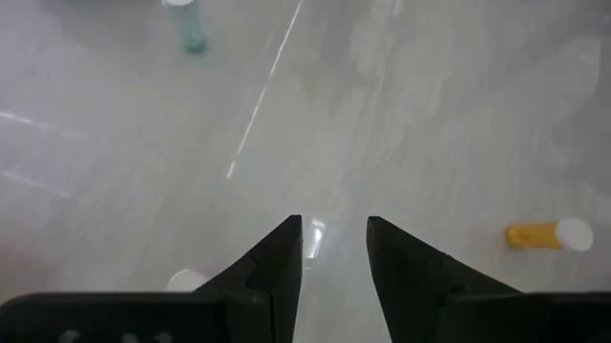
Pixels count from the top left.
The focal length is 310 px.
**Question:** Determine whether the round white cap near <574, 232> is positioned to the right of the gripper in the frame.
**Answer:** yes

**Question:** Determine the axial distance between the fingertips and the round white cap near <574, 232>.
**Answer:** 10.9 cm

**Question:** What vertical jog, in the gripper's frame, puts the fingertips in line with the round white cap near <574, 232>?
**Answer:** 6.6 cm down

